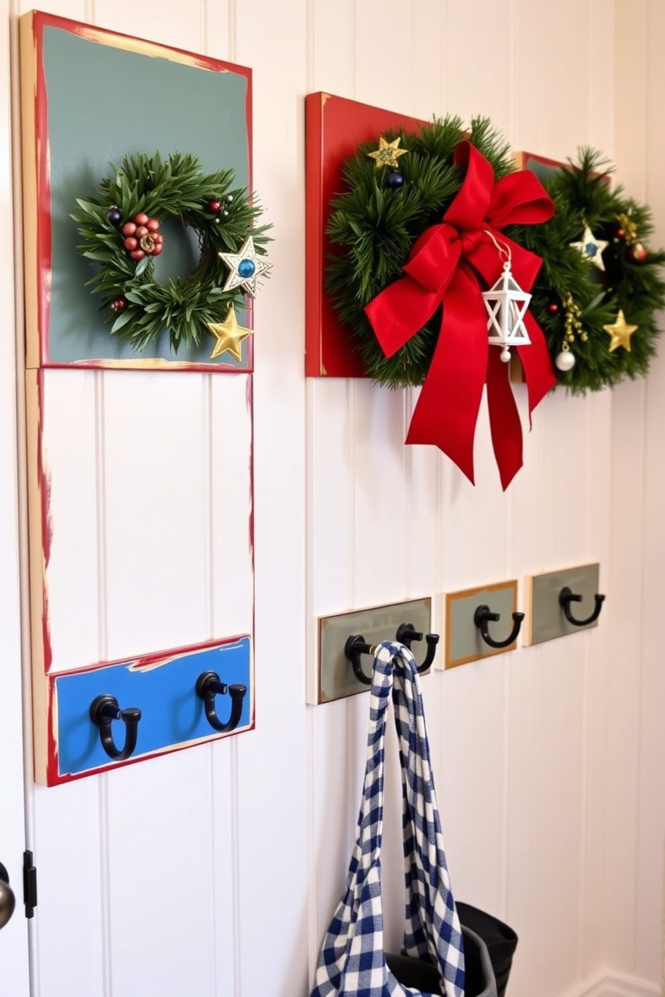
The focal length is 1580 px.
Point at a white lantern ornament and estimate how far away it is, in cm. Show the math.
Location: (507, 312)
Edges: (503, 249), (507, 361)
Apparent size = sqrt((507 - 503)^2 + (361 - 249)^2) = 112 px
Actual size: about 13.9 cm
Depth = focal length * actual size / apparent size = 1580 * 13.9 / 112 = 196.1 cm
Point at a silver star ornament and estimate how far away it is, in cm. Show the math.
Location: (245, 267)
Edges: (241, 287), (249, 235)
Apparent size = sqrt((249 - 241)^2 + (287 - 235)^2) = 53 px
Actual size: about 5.5 cm
Depth = focal length * actual size / apparent size = 1580 * 5.5 / 53 = 164.0 cm
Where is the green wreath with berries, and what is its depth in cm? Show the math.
Location: (141, 240)
Edges: (128, 157), (217, 354)
Apparent size = sqrt((217 - 128)^2 + (354 - 157)^2) = 216 px
Actual size: about 22.4 cm
Depth = focal length * actual size / apparent size = 1580 * 22.4 / 216 = 163.9 cm
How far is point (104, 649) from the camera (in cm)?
168.4
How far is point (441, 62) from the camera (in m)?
2.06
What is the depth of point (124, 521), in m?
1.70
